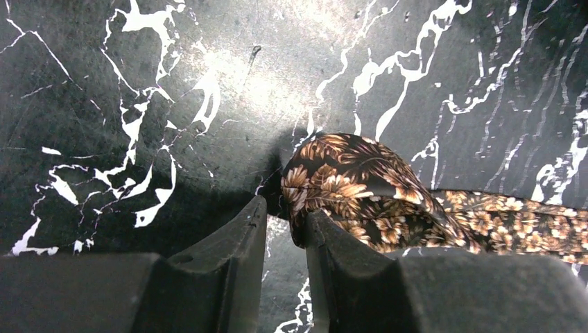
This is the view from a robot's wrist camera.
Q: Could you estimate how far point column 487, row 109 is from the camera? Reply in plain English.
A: 217mm from the camera.
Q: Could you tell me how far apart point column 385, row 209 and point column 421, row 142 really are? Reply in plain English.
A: It's about 51mm.
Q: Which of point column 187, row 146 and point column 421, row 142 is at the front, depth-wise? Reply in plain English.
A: Point column 187, row 146 is closer to the camera.
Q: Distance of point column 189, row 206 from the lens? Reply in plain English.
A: 144mm from the camera.
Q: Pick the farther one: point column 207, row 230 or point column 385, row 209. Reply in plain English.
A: Point column 385, row 209.
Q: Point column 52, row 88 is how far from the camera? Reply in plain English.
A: Estimated at 113mm.
